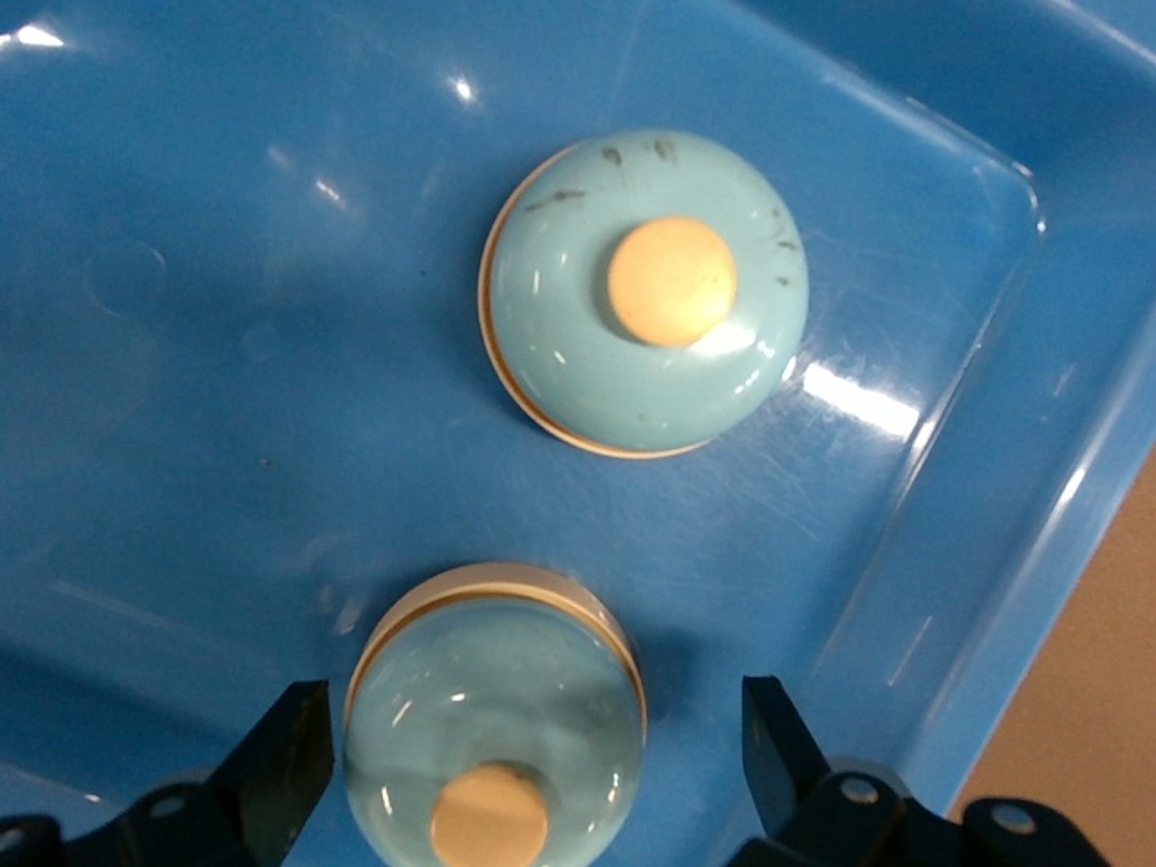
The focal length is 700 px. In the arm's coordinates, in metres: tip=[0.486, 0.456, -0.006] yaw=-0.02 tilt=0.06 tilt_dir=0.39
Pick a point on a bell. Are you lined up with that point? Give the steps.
Bell: pixel (492, 712)
Going straight down, the gripper lands at: (536, 690)
Error right in the picture ≈ -0.007 m
Error up in the picture ≈ 0.016 m (as if seen from straight overhead; perspective puts the point's pixel below the landing spot)
Picture right, in the arm's axes = (cos(yaw), sin(yaw)) = (cos(-0.02), sin(-0.02)) = (1.000, -0.020)
Picture up, in the arm's axes = (-sin(yaw), cos(yaw)) = (0.020, 1.000)
Move = error right × picture right + error up × picture up = -0.007 × (1.000, -0.020) + 0.016 × (0.020, 1.000) = (-0.007, 0.016) m
Target = tip + move = (0.486, 0.456) + (-0.007, 0.016) = (0.479, 0.472) m
Length of the move = √((-0.007)² + 0.016²) = 0.017 m
Lined up (within 0.02 m)? 0.017 < 0.02, so yes
